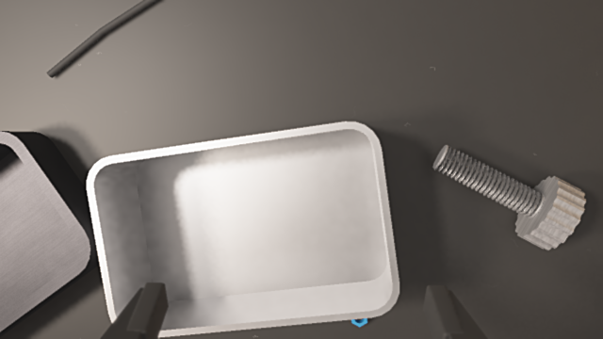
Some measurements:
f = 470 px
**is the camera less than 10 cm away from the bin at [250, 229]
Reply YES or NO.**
NO

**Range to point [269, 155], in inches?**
12 in

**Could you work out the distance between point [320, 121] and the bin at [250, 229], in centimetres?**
8 cm

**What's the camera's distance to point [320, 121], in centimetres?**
29 cm

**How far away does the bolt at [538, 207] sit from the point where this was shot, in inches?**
10 in

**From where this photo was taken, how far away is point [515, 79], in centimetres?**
28 cm

